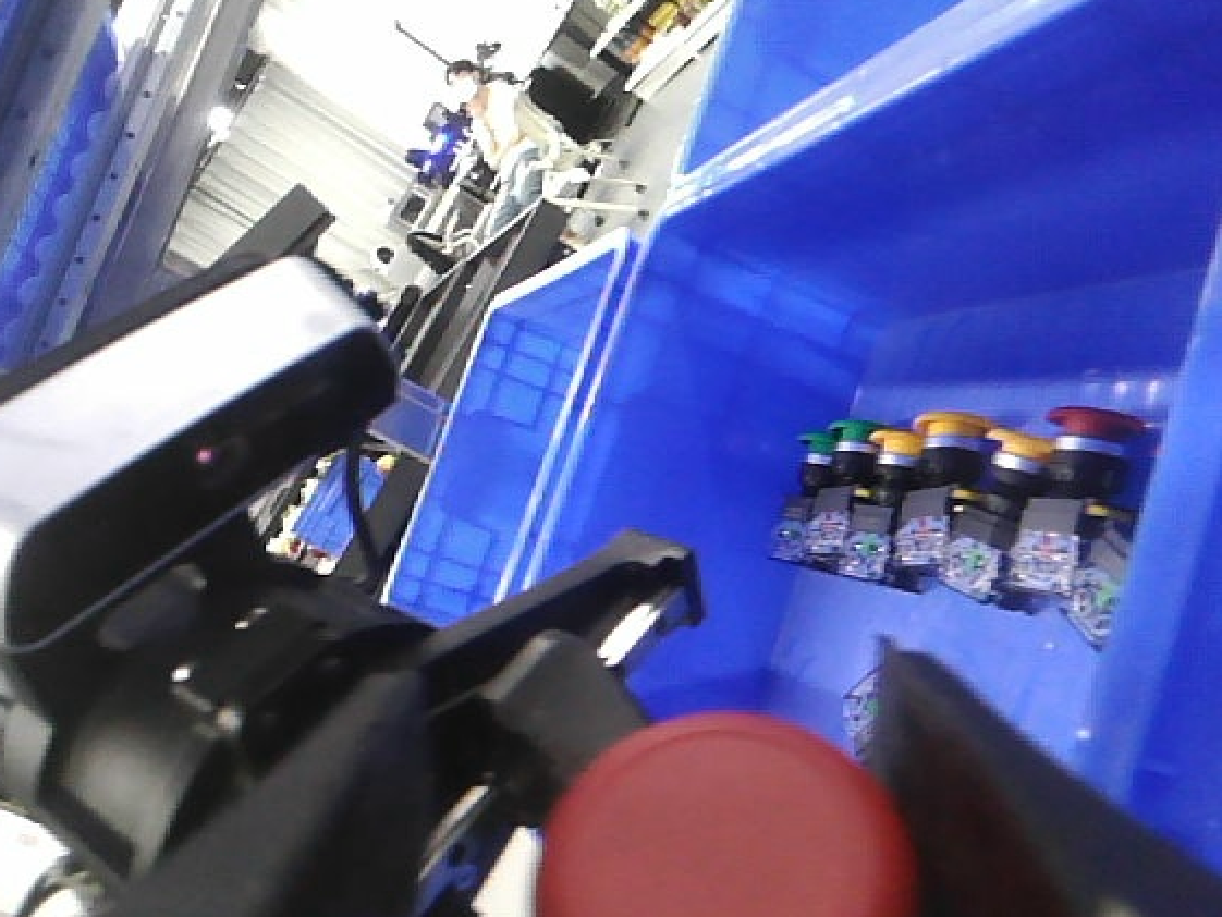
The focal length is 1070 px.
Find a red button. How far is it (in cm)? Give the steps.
Position in the image: (726, 859)
Edges: (545, 853), (911, 853)
Size in pixels = 911 − 545 = 366 px
True size ≈ 3.4 cm
Depth = focal length × true size / size in pixels = 1070 × 3.4 / 366 = 9.9 cm
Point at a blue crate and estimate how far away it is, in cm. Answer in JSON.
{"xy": [465, 549], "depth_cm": 100.3}
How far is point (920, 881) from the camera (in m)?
0.107
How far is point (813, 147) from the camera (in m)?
0.444
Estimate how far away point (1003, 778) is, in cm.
8.8
